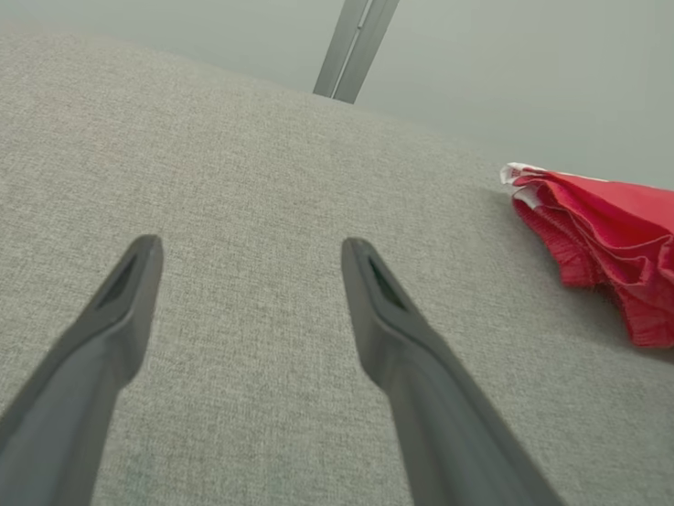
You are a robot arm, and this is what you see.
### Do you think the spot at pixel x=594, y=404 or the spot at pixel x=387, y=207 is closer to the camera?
The spot at pixel x=594, y=404.

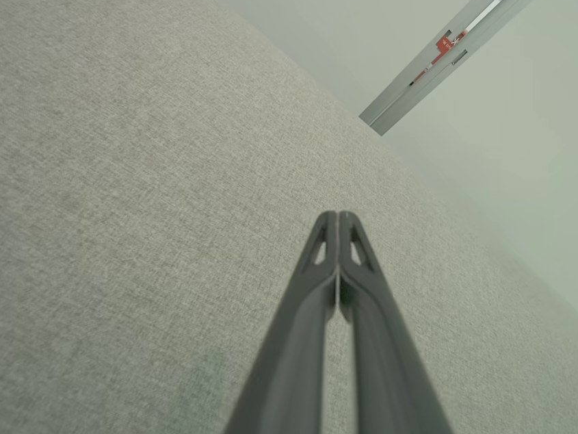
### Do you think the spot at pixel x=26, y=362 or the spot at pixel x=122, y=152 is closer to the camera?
The spot at pixel x=26, y=362.

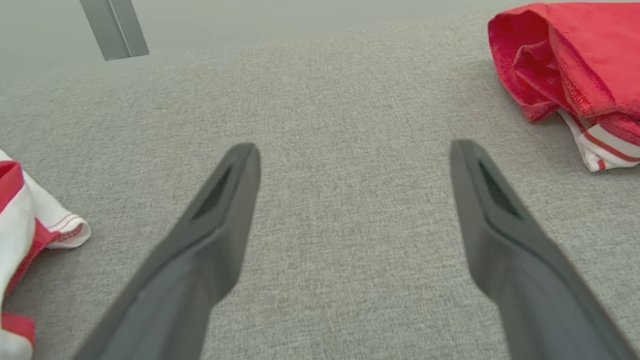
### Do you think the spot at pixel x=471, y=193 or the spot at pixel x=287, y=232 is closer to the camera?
The spot at pixel x=471, y=193.

